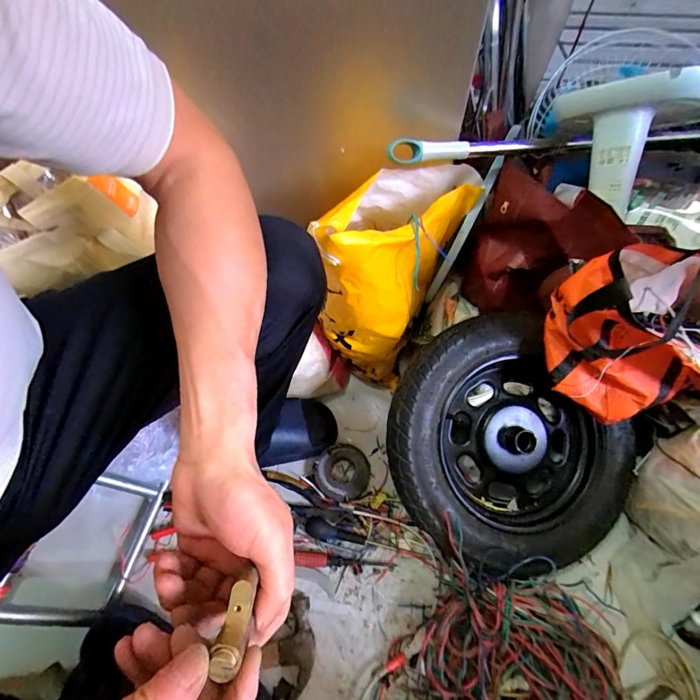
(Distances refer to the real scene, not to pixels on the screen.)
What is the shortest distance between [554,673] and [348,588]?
293mm

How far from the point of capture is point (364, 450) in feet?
2.282

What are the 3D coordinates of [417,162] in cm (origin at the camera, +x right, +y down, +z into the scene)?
(9.2, -25.6, 50.0)

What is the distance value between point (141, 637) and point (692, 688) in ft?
2.314

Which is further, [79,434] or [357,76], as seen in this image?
[357,76]

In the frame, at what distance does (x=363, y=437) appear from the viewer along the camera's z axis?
706 mm

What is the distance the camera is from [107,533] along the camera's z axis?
63.5 centimetres

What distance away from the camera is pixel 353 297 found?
20.35 inches

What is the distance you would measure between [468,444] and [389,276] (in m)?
0.289

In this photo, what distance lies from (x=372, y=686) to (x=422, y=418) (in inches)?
15.40

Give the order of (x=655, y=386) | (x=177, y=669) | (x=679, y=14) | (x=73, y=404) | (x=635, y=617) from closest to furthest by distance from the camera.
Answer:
(x=177, y=669) < (x=73, y=404) < (x=655, y=386) < (x=635, y=617) < (x=679, y=14)

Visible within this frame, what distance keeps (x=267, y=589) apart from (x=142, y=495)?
515mm

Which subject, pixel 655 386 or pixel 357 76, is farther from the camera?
pixel 655 386

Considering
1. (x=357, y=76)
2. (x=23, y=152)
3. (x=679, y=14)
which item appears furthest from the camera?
(x=679, y=14)

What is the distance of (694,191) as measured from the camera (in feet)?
1.616

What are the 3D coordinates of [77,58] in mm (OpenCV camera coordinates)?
(-151, -161, 203)

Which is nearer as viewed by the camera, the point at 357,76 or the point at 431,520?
the point at 357,76

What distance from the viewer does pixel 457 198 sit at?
0.538 m

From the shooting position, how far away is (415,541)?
611mm

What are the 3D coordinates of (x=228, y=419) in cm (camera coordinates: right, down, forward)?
(-8.6, 4.9, 26.0)

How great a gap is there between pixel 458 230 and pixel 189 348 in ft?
1.595

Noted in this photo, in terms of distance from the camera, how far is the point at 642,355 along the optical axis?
46.8cm

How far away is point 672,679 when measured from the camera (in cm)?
50.6
